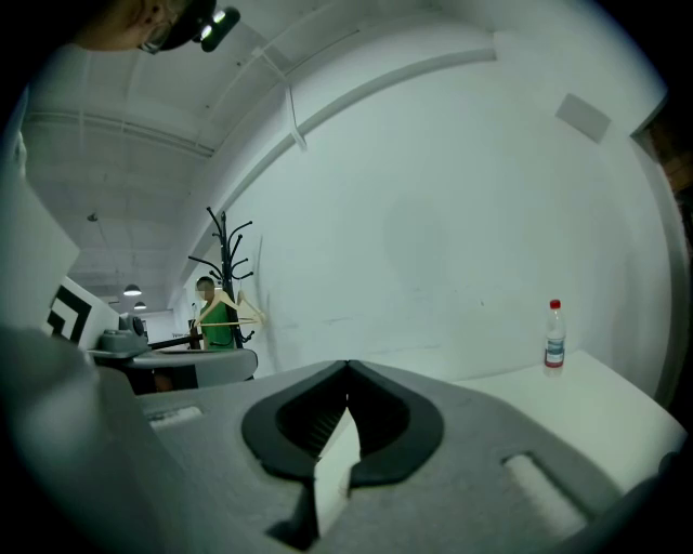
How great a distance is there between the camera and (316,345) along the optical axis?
77.6cm

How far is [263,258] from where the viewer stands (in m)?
1.004

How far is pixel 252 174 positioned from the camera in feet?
3.507

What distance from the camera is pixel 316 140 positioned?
2.624ft

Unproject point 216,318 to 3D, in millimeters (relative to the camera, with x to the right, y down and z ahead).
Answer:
(-712, 234, 736)

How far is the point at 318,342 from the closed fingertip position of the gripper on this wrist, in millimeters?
732

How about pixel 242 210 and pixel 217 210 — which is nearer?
pixel 242 210

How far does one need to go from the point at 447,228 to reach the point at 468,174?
226mm

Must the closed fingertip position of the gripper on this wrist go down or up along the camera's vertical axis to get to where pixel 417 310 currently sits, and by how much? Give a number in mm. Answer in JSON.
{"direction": "down", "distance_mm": 71}

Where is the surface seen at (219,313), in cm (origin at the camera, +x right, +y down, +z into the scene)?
(-69.1, 20.4, 74.4)

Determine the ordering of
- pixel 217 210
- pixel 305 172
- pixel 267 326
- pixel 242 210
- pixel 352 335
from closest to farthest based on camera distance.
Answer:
1. pixel 352 335
2. pixel 305 172
3. pixel 267 326
4. pixel 242 210
5. pixel 217 210

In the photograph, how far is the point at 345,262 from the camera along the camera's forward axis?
2.294 ft

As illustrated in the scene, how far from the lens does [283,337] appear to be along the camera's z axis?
35.58 inches

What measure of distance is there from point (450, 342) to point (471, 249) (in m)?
0.326

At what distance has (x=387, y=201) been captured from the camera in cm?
60.8

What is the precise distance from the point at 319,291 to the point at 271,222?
58.6 cm

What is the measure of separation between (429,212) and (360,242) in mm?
292

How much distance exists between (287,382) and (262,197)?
4.219 feet

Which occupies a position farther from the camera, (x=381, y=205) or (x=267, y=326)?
(x=267, y=326)

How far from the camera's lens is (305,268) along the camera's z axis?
81.3 cm

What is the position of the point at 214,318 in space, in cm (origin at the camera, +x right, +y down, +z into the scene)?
(-71.9, 23.5, 73.6)

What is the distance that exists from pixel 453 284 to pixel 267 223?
107.2cm

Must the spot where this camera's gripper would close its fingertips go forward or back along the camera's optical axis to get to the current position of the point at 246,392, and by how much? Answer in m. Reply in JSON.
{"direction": "back", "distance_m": 0.050}

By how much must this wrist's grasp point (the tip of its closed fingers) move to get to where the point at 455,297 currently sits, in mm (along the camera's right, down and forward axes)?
(372, 19, 385)

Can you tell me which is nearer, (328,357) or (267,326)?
(328,357)

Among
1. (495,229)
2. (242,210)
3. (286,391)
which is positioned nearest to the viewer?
(286,391)

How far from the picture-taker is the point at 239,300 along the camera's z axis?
0.810m
